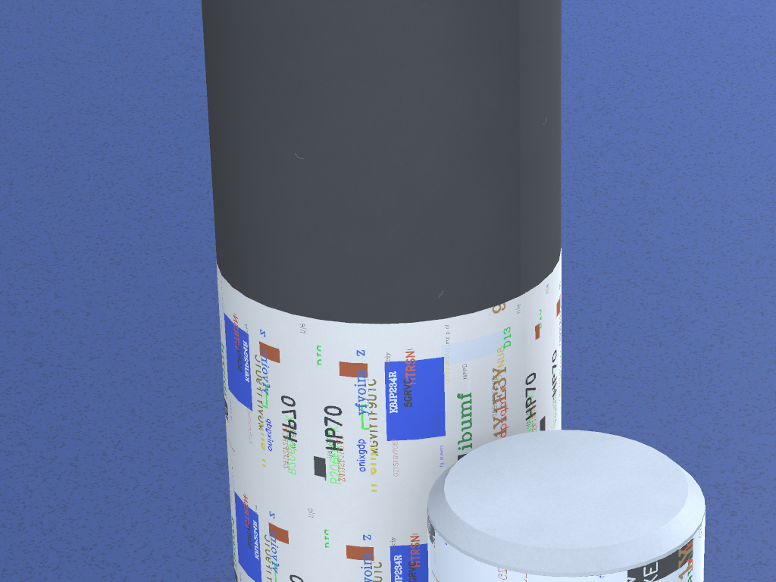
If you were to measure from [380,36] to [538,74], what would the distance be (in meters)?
0.046

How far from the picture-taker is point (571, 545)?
602mm

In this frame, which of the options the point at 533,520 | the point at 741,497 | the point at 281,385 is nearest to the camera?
the point at 533,520

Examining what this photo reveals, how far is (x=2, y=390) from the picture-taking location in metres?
0.952

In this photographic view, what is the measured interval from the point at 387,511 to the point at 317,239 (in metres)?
0.074

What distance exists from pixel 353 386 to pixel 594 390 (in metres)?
0.309

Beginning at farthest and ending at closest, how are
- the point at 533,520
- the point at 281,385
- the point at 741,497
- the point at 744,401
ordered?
the point at 744,401
the point at 741,497
the point at 281,385
the point at 533,520

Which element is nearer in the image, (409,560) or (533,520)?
(533,520)

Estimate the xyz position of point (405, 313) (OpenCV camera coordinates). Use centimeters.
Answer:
(0.4, 0.5, 63.4)

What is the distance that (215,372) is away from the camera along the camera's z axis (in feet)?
3.153

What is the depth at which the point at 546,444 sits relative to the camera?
25.45 inches

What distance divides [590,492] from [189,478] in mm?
289

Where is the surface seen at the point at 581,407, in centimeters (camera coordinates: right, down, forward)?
(6.8, 4.1, 92.8)

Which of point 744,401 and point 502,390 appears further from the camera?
point 744,401

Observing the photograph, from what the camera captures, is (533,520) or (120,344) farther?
(120,344)

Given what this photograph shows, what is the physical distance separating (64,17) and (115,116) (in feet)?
0.480

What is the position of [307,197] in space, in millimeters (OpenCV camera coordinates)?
(-19, -22, 625)

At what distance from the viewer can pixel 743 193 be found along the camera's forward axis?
1100 mm

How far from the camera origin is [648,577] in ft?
1.984

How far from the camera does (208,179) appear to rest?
1129mm

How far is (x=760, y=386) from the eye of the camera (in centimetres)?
93.9

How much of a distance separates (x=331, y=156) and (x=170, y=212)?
19.12 inches

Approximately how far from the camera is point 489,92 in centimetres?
61.8
